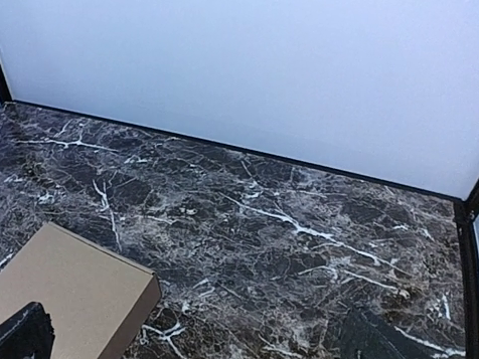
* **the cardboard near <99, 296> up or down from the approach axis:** down
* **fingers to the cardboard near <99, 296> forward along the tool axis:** 0.19 metres
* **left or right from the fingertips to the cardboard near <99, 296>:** left
